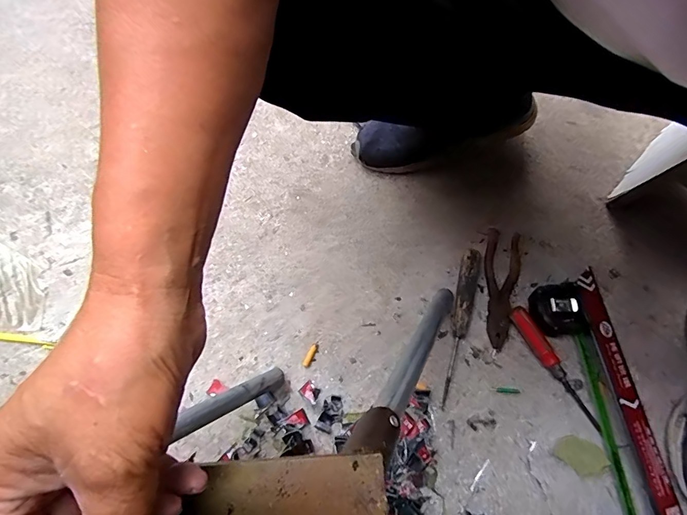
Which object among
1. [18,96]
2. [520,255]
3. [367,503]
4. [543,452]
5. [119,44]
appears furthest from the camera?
[18,96]

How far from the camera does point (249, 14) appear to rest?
225mm

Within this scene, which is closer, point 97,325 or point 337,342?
point 97,325

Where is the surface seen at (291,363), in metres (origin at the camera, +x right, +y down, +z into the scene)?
(-0.073, 0.149, 0.572)

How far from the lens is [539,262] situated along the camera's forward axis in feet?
2.016

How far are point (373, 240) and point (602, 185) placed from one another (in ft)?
1.262

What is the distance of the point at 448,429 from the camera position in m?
0.545

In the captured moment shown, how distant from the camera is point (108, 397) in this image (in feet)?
0.526

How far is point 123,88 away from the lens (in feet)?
0.651

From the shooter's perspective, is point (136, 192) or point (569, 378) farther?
point (569, 378)

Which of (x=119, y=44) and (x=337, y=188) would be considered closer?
(x=119, y=44)

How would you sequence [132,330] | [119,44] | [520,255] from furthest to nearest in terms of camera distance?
[520,255], [119,44], [132,330]

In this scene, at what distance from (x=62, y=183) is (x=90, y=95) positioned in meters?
0.171

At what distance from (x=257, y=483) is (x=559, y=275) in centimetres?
53.7

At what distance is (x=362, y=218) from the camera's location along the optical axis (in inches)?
25.11

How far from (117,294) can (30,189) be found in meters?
0.637

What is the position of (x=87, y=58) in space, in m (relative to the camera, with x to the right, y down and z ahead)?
(-0.467, -0.363, 0.743)

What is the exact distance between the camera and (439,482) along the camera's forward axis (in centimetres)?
52.7

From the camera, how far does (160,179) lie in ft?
0.631

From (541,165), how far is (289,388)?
53.0 centimetres

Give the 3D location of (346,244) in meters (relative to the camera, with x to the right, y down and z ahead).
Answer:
(0.004, -0.019, 0.624)

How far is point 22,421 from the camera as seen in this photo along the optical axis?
6.28 inches

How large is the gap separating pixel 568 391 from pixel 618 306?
151 mm
